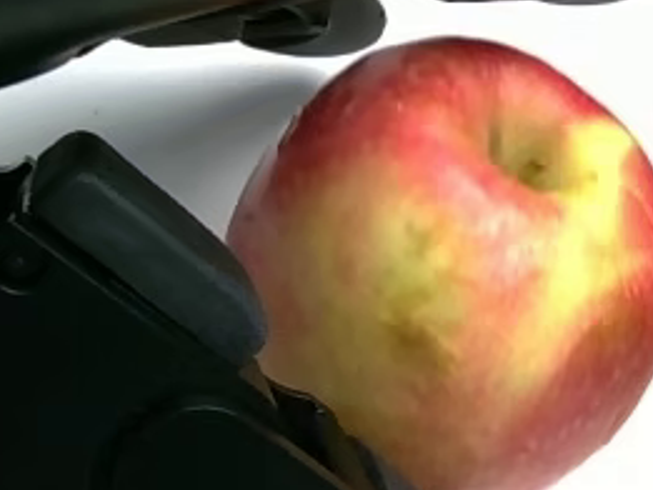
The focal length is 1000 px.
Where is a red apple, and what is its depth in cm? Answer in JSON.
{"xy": [451, 236], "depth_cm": 11.9}
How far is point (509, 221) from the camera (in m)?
0.12
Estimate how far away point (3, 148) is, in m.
0.19
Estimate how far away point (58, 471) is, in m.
0.09
